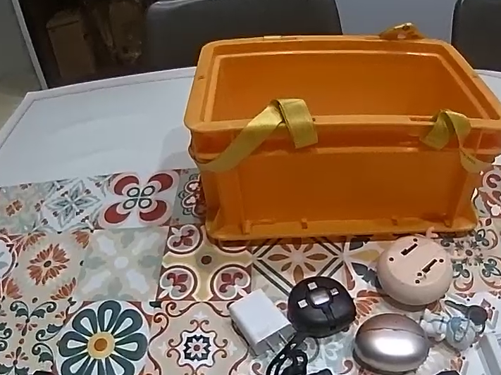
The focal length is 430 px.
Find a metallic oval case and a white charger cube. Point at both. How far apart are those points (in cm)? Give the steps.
Metallic oval case: pixel (391, 345), depth ≈ 32.8 cm
White charger cube: pixel (261, 323), depth ≈ 35.8 cm
Difference across the image ≈ 10.4 cm
Depth difference = 35.8 − 32.8 = 3.0 cm
Distance = √(difference across the image² + depth difference²) = √(10.4² + 3.0²) = 10.8 cm
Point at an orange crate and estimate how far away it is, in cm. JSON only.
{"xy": [341, 167], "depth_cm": 37.0}
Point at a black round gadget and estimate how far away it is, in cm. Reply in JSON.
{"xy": [320, 304], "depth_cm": 36.0}
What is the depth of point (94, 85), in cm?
73.0
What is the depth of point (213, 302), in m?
0.402
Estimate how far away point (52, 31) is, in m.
1.112
